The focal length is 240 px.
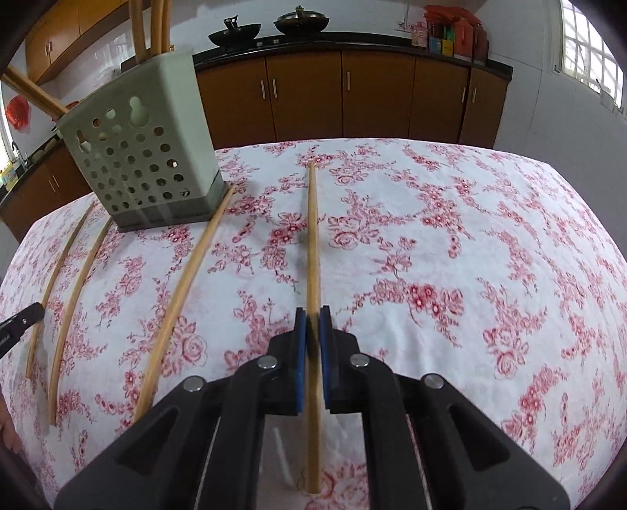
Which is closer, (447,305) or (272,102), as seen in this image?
(447,305)

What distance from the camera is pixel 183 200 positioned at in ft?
0.58

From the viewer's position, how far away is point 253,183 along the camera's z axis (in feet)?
0.74

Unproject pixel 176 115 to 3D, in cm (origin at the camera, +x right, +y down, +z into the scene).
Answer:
(-9.1, -9.4, 12.2)

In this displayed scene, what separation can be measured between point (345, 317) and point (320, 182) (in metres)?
0.14

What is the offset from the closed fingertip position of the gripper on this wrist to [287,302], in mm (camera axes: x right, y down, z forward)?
(-16, -9, 11)

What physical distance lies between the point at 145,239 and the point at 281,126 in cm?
121.2

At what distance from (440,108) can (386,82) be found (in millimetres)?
388

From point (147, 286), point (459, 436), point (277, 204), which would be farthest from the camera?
point (277, 204)

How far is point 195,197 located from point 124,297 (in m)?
0.10

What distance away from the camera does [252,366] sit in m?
0.07

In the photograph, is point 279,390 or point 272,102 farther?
point 272,102

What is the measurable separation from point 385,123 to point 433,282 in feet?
4.47

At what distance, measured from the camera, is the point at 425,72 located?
93.5cm

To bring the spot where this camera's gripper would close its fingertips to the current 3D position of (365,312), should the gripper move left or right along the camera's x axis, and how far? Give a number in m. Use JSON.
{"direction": "right", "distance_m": 0.029}

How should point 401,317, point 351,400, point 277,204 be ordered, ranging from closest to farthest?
point 351,400, point 401,317, point 277,204

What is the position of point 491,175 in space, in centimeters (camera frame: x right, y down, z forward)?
(23.2, -10.5, 23.6)

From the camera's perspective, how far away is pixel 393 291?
140 mm

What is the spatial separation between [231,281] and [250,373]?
9.3 centimetres

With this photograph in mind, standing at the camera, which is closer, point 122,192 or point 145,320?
point 145,320

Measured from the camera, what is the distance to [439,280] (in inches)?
5.61

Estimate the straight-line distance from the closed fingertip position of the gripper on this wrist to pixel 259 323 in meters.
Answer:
0.03

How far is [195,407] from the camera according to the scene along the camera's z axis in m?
0.05

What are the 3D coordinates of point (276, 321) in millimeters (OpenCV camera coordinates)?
(-20, 37, 131)

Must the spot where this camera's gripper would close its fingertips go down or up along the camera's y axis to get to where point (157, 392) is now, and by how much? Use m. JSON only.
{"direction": "down", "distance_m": 0.042}

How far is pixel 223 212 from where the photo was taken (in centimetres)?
19.8

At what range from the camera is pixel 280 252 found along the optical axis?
165 millimetres
